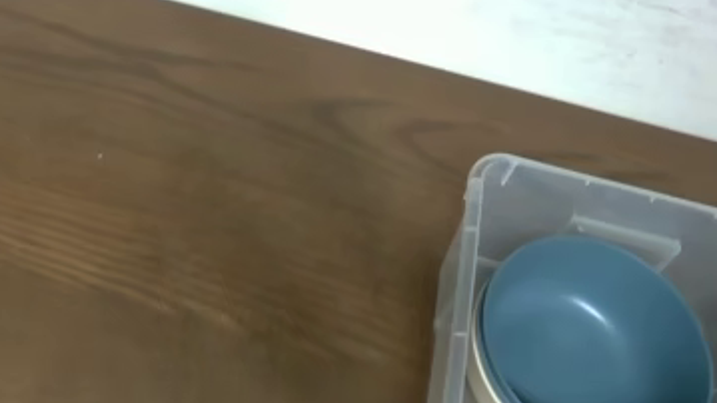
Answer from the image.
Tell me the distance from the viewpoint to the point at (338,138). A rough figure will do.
I'd estimate 66 centimetres.
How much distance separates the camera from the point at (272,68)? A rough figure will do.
I'd estimate 69 centimetres.
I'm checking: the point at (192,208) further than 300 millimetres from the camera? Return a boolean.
true
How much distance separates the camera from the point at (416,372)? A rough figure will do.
I'd say 54 centimetres.
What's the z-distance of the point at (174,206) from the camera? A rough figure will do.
Roughly 58 centimetres.
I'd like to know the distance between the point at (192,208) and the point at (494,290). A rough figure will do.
Straight line: 27 centimetres.
